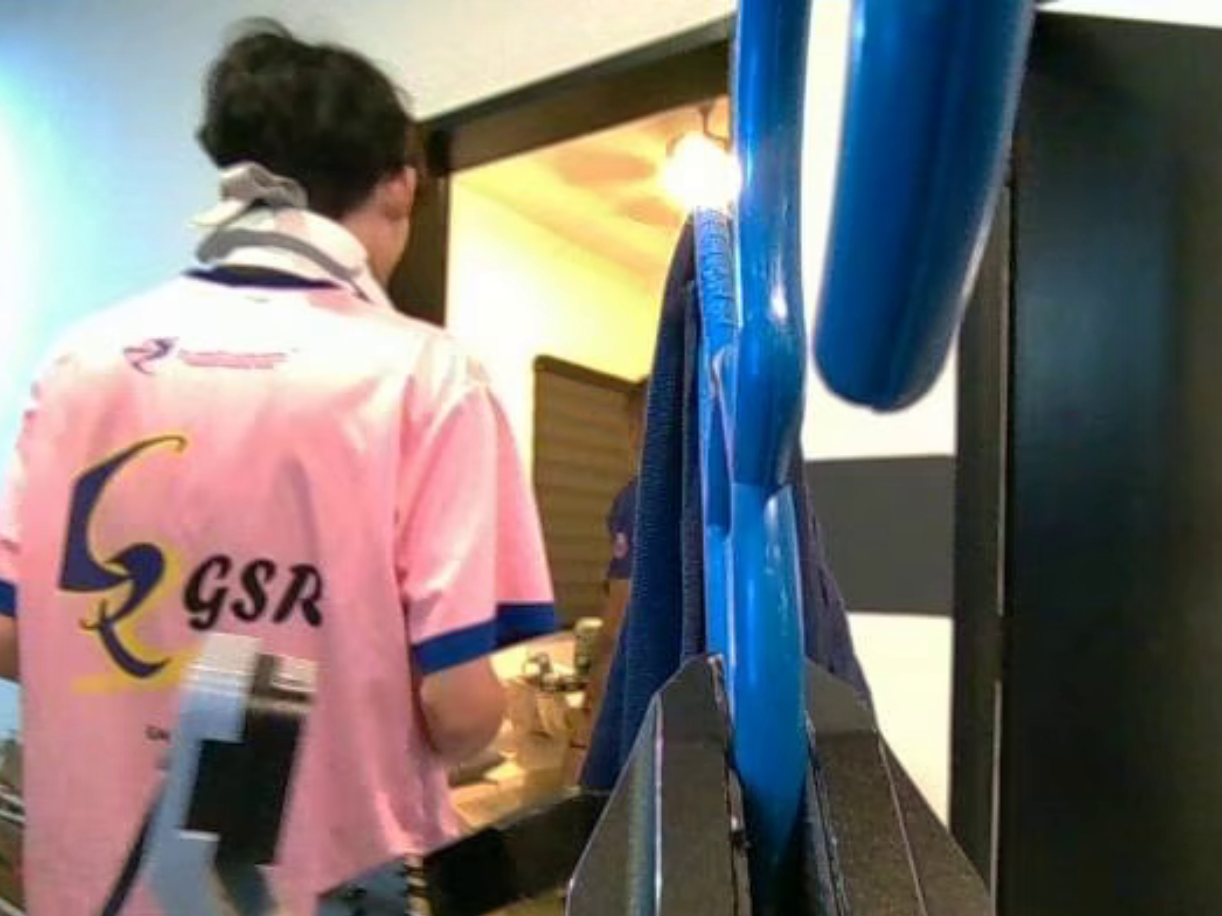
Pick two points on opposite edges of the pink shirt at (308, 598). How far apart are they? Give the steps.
True span: about 48.7 cm
Opposite edges: (19, 648), (542, 559)
Apparent span = sqrt((542 - 19)^2 + (648 - 559)^2) = 531 px
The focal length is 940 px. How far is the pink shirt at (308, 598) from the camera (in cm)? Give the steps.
Depth = focal length * true span / apparent span = 940 * 48.7 / 531 = 86.2 cm
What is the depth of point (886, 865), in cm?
7.0
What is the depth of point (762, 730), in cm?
7.7
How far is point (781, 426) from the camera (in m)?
0.086
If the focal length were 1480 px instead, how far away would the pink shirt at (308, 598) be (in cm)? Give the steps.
Depth = focal length * true span / apparent span = 1480 * 48.7 / 531 = 135.7 cm
